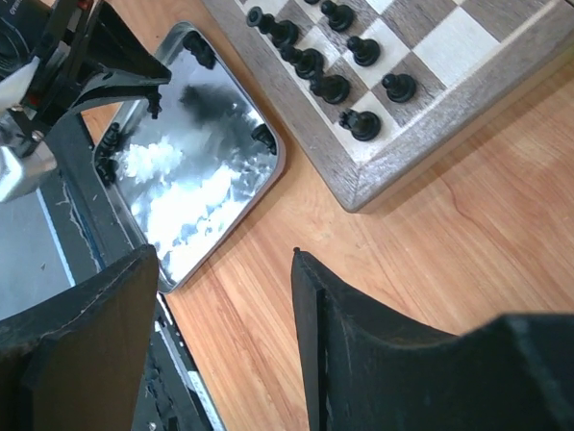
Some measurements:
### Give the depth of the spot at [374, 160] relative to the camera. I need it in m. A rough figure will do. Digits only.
0.25

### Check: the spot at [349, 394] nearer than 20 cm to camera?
Yes

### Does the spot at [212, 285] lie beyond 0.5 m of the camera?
No

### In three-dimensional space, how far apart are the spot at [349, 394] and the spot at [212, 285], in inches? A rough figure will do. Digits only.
11

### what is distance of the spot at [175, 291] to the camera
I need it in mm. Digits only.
371

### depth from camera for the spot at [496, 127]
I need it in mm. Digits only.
237

